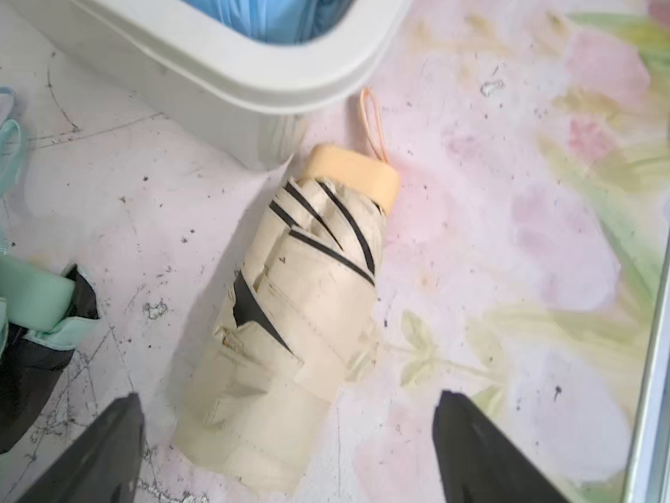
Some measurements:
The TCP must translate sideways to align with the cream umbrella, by 0.5 cm right.
